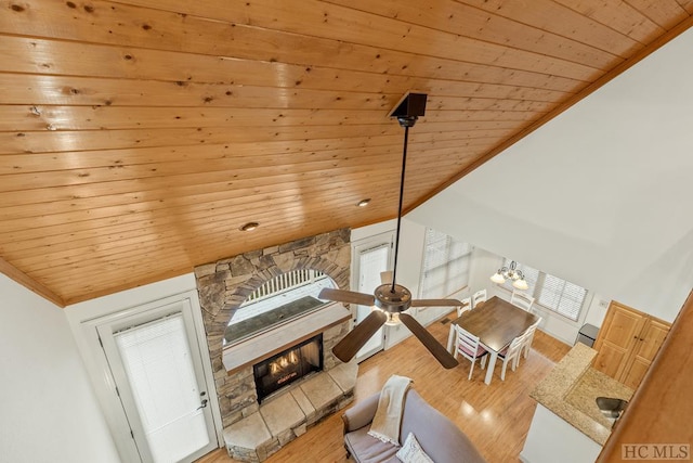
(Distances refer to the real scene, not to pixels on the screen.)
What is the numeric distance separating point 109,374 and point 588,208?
475 centimetres

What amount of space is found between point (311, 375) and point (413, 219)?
2.80 m

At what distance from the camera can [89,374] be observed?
292 cm

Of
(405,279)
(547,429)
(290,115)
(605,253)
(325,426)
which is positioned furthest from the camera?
(405,279)

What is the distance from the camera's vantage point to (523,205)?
11.0ft

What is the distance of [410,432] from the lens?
3.64 meters

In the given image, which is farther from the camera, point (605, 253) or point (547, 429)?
point (547, 429)

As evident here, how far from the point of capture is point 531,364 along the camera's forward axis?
18.0ft

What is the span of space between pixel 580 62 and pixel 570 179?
3.74 feet

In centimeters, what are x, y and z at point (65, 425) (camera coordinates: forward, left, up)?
(193, 171, -118)

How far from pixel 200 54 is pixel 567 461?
4.83 m

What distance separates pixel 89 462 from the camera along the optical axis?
2141 mm

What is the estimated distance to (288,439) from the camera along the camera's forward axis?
4.06 m

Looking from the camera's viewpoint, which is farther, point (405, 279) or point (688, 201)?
point (405, 279)

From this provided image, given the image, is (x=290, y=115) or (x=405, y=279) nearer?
(x=290, y=115)

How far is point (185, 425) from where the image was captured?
3686 mm

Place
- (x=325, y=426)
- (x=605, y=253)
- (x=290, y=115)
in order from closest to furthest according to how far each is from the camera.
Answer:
(x=290, y=115) → (x=605, y=253) → (x=325, y=426)

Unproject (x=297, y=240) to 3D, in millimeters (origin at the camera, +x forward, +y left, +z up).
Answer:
(3848, 598, -105)

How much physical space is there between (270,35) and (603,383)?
15.9ft

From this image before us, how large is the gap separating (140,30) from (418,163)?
8.02 ft

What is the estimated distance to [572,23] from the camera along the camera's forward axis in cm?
167

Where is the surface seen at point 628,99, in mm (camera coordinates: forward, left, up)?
(2508, -2230, 1045)

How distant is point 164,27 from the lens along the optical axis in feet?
3.34
